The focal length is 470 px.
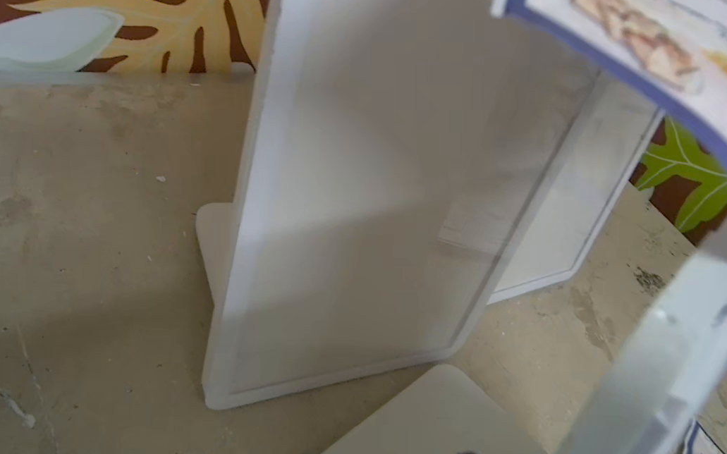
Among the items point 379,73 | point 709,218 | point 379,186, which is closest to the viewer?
point 379,73

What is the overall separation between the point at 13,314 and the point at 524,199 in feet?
0.86

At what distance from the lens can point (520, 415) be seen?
316 millimetres

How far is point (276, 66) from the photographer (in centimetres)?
15.1

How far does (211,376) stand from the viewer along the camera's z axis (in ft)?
0.75

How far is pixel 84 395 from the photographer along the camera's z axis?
232 mm

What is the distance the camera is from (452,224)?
0.782 feet

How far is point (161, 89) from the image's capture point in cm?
38.5

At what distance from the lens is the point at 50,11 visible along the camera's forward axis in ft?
1.16

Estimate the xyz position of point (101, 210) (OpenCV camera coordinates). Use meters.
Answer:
(-0.157, -0.010, 0.297)

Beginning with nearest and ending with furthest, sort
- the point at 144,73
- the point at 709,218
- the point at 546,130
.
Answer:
the point at 546,130 → the point at 144,73 → the point at 709,218

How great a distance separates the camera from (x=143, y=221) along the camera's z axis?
0.997ft

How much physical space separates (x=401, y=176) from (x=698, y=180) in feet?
2.03

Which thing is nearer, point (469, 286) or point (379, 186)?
point (379, 186)

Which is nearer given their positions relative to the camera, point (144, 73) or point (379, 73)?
point (379, 73)

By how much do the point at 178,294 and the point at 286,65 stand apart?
0.17 meters

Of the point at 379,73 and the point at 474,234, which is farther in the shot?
the point at 474,234

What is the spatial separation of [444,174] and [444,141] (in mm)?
17

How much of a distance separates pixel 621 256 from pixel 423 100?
1.362 ft

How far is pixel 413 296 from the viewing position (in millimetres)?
262

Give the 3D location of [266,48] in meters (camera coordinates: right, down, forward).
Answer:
(-0.030, -0.053, 0.150)

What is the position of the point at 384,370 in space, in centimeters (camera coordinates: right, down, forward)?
(1.4, 8.3, 29.7)

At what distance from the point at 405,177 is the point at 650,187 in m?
0.63
